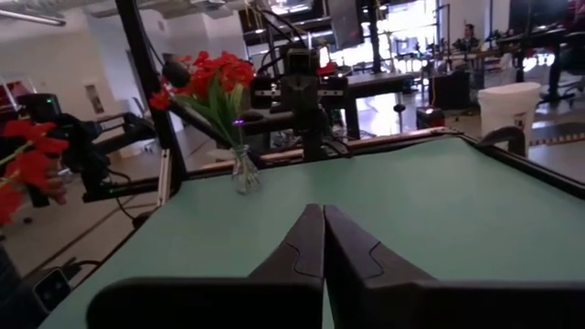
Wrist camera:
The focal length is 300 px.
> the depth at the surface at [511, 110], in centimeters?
264.3 centimeters
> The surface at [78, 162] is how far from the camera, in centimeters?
76.2 centimeters
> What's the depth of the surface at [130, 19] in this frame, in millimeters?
650 millimeters
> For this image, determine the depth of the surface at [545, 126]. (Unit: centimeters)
335.3 centimeters
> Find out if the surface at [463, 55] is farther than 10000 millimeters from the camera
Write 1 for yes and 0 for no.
0
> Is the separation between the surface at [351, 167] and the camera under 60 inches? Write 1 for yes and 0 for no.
1
